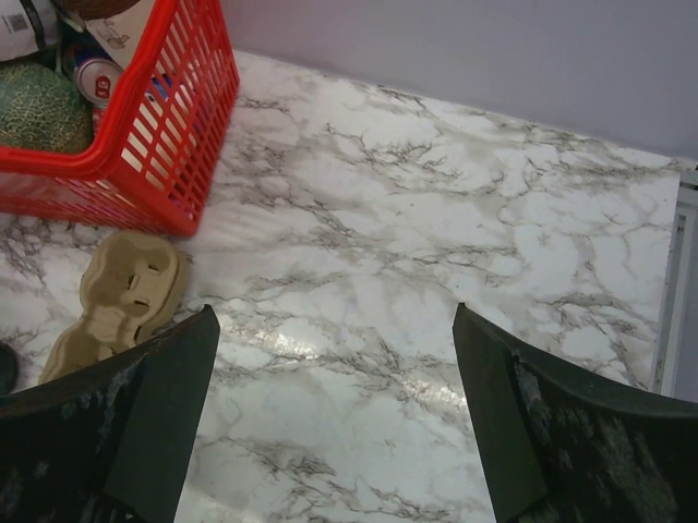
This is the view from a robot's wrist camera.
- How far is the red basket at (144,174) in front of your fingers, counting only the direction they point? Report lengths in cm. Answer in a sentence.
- For the fingertips to be even with the red basket, the arm must advance 24.8 cm.
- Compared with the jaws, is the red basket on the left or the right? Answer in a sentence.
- Relative to the gripper, the red basket is on the left.
